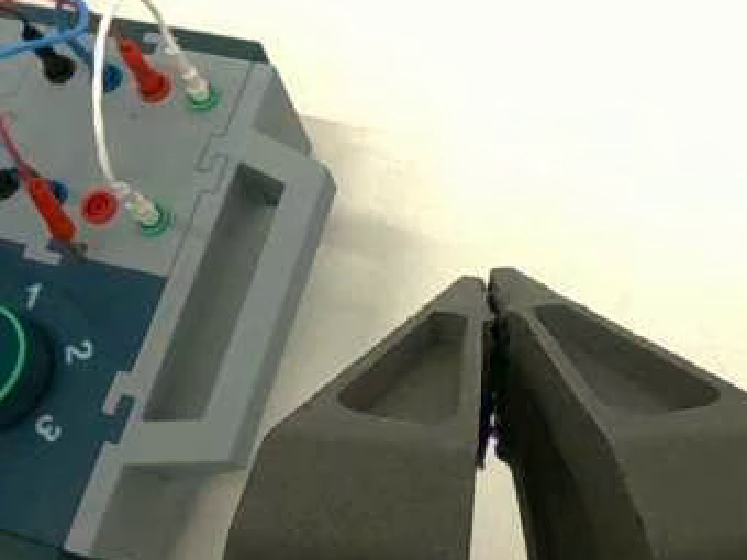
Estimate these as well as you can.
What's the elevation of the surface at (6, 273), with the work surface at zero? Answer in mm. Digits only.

88

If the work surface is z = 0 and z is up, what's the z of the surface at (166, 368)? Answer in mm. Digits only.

85

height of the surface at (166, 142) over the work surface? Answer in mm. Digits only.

88

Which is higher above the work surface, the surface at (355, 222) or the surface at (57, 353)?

surface at (57, 353)

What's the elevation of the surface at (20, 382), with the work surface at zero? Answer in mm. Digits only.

108

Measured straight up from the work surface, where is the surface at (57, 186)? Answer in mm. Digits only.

88

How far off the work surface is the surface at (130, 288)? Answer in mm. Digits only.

89

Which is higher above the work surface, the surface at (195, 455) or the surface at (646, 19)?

surface at (195, 455)

